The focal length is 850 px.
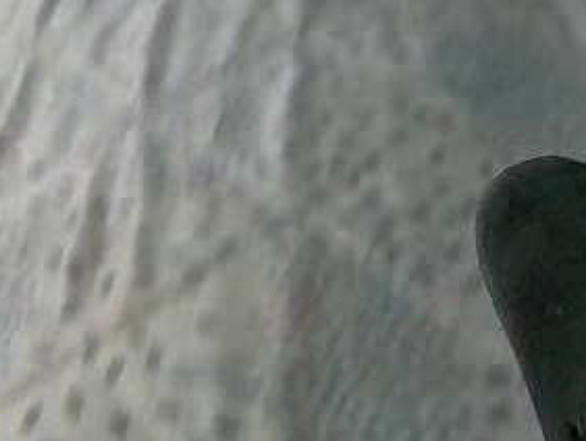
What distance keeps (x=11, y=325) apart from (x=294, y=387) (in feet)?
0.34

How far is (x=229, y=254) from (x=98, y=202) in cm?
6.4

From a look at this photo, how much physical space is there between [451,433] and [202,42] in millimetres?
250

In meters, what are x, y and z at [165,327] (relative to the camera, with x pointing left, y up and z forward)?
(0.045, -0.037, 0.293)

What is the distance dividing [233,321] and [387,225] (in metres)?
0.07

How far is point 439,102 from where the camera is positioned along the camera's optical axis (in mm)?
390

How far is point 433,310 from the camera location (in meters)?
0.30

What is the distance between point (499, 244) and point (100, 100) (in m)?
0.32

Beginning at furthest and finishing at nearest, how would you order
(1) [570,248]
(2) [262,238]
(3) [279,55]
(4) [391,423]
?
(3) [279,55] > (2) [262,238] > (4) [391,423] > (1) [570,248]

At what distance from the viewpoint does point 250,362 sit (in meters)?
0.28

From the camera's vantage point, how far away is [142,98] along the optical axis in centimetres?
39.8

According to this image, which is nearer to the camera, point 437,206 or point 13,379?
point 13,379

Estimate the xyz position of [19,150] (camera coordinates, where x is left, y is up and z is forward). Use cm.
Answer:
(12.4, 3.1, 37.2)

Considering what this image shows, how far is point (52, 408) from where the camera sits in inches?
10.59

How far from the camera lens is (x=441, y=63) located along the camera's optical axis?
0.41 metres

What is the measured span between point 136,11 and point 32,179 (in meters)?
0.15

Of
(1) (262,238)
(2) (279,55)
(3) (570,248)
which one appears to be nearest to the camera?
(3) (570,248)

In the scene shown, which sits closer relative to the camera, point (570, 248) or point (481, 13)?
point (570, 248)

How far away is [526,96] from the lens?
1.292 feet

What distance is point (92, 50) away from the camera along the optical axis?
1.424ft

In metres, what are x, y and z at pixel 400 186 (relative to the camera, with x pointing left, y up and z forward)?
(-0.041, 0.014, 0.346)

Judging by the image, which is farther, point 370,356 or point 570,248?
point 370,356

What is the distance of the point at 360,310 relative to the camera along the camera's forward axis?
0.30m
